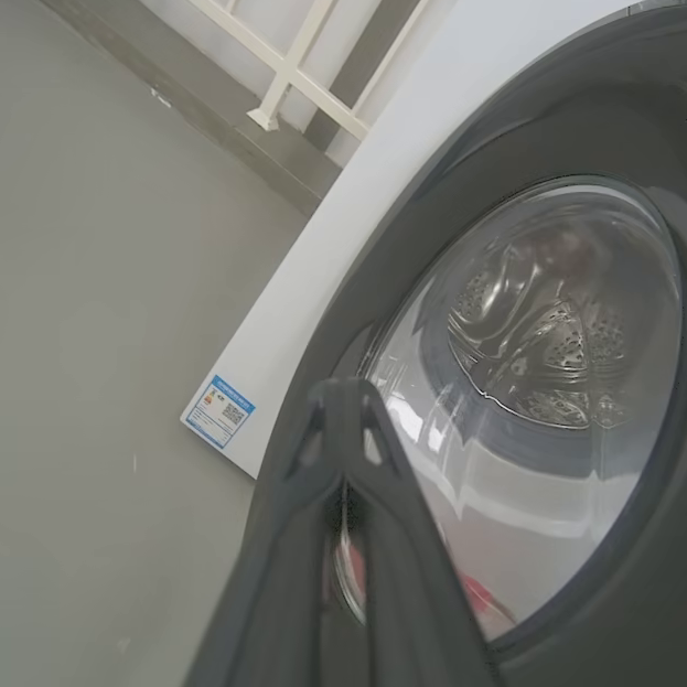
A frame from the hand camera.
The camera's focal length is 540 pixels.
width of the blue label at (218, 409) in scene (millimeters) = 74
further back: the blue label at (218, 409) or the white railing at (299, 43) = white railing
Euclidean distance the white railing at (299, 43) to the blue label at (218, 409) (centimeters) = 102.4
